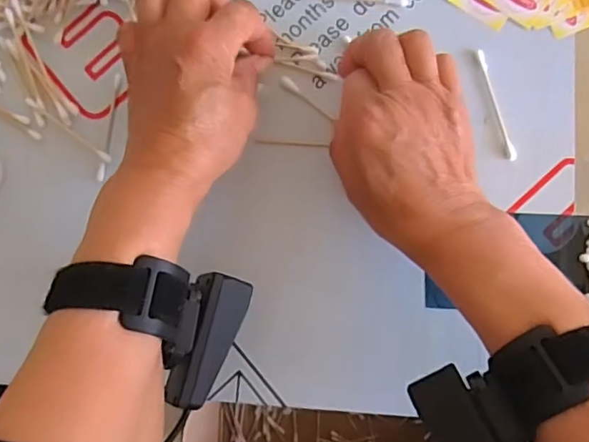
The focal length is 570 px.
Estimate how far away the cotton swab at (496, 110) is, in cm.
35.7
